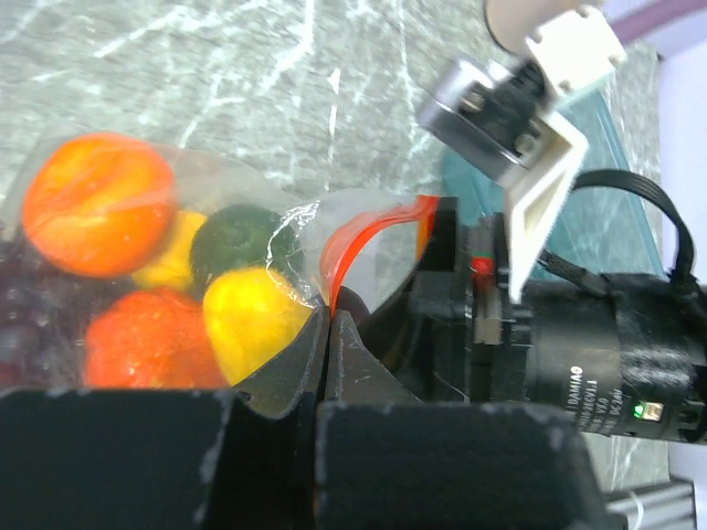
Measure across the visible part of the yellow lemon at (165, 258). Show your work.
Real size ≈ 4.5 cm
Opposite edges: (160, 285), (175, 214)
Size in the image = √((175 - 160)² + (285 - 214)²) = 73 px
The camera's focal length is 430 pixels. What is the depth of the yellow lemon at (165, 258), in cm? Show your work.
Distance from the camera = focal length · real size / size in the image = 430 · 4.5 / 73 = 26.5 cm
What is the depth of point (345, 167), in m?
0.408
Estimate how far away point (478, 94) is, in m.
0.132
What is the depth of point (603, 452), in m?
0.566
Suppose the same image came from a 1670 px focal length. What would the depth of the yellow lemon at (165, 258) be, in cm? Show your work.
Distance from the camera = focal length · real size / size in the image = 1670 · 4.5 / 73 = 102.9 cm
